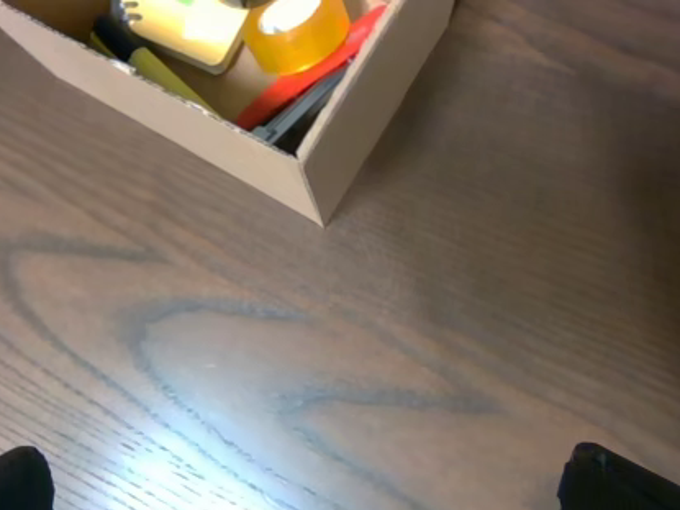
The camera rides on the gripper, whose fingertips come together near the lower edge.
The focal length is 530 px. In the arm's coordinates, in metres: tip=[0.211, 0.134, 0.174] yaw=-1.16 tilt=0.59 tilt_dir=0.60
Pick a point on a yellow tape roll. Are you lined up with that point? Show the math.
Yellow tape roll: at (297, 30)
Going straight down, the gripper lands at: (346, 413)
Gap right in the image: about -0.019 m
Gap up in the image: about 0.185 m
Image right, in the arm's axes = (cos(yaw), sin(yaw)) = (cos(-1.16), sin(-1.16)) = (0.399, -0.917)
Image up, in the arm's axes = (-sin(yaw), cos(yaw)) = (0.917, 0.399)
Move = gap right * image right + gap up * image up = -0.019 * (0.399, -0.917) + 0.185 * (0.917, 0.399) = (0.162, 0.091) m
Goal = tip + move = (0.211, 0.134) + (0.162, 0.091) = (0.373, 0.225) m
Length of the move = sqrt(0.162^2 + 0.091^2) = 0.186 m
Lined up (within 0.02 m)? 0.186 >= 0.02, so no
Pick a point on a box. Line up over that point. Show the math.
Box: at (305, 179)
Going straight down, the gripper lands at: (346, 413)
Gap right in the image: about -0.010 m
Gap up in the image: about 0.096 m
Image right, in the arm's axes = (cos(yaw), sin(yaw)) = (cos(-1.16), sin(-1.16)) = (0.399, -0.917)
Image up, in the arm's axes = (-sin(yaw), cos(yaw)) = (0.917, 0.399)
Move = gap right * image right + gap up * image up = -0.010 * (0.399, -0.917) + 0.096 * (0.917, 0.399) = (0.084, 0.047) m
Goal = tip + move = (0.211, 0.134) + (0.084, 0.047) = (0.295, 0.181) m
Length of the move = sqrt(0.084^2 + 0.047^2) = 0.096 m
Lined up already (within 0.02 m)? 0.096 >= 0.02, so no
